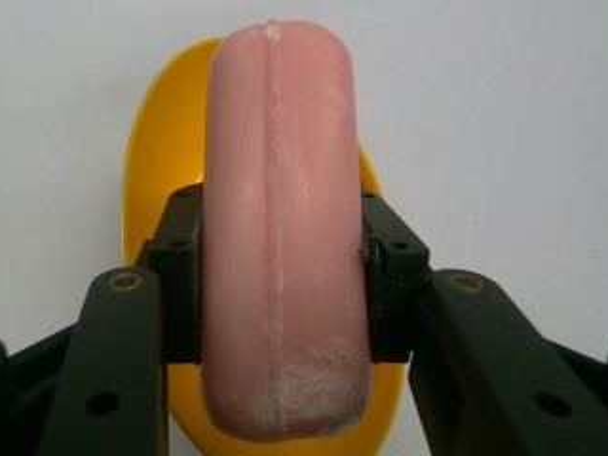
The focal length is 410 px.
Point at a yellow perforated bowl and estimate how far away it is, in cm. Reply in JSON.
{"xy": [168, 135], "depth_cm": 12.6}
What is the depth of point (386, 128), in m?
0.18
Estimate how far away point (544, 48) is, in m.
0.20
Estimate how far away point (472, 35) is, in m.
0.20
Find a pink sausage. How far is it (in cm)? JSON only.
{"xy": [285, 367], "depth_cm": 6.2}
